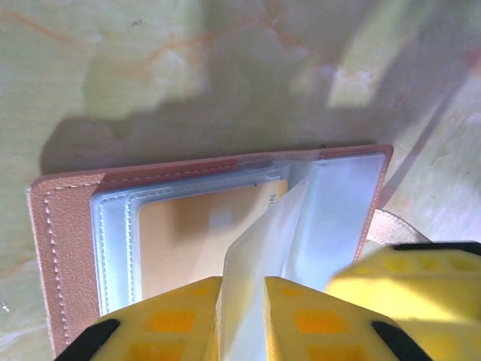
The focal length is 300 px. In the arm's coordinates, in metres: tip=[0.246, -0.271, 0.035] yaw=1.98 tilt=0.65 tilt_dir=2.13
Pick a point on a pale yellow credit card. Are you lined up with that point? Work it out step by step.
Pale yellow credit card: pixel (188, 233)
Spot straight below the gripper: (224, 254)
Offset right in the image ≈ -0.012 m
Offset up in the image ≈ 0.012 m
Image right, in the arm's axes = (cos(yaw), sin(yaw)) = (cos(1.98), sin(1.98)) = (-0.398, 0.917)
Image up, in the arm's axes = (-sin(yaw), cos(yaw)) = (-0.917, -0.398)
Move = offset right × image right + offset up × image up = -0.012 × (-0.398, 0.917) + 0.012 × (-0.917, -0.398) = (-0.006, -0.016) m
Target = tip + move = (0.246, -0.271) + (-0.006, -0.016) = (0.240, -0.287) m
Length of the move = √((-0.006)² + (-0.016)²) = 0.017 m
Lined up (within 0.02 m)? 0.017 < 0.02, so yes
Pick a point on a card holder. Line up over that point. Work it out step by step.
Card holder: pixel (91, 216)
Spot straight below the gripper: (224, 254)
Offset right in the image ≈ -0.038 m
Offset up in the image ≈ 0.026 m
Image right, in the arm's axes = (cos(yaw), sin(yaw)) = (cos(1.98), sin(1.98)) = (-0.398, 0.917)
Image up, in the arm's axes = (-sin(yaw), cos(yaw)) = (-0.917, -0.398)
Move = offset right × image right + offset up × image up = -0.038 × (-0.398, 0.917) + 0.026 × (-0.917, -0.398) = (-0.009, -0.045) m
Target = tip + move = (0.246, -0.271) + (-0.009, -0.045) = (0.237, -0.316) m
Length of the move = √((-0.009)² + (-0.045)²) = 0.046 m
Lined up already (within 0.02 m)? 0.046 ≥ 0.02, so no
